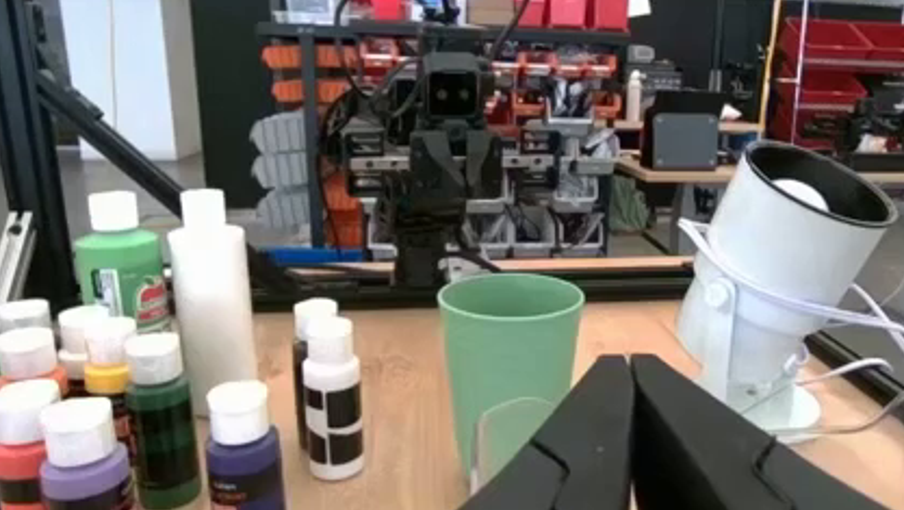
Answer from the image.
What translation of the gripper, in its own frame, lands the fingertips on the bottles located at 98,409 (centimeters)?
left 22.0, down 11.8 and forward 18.0
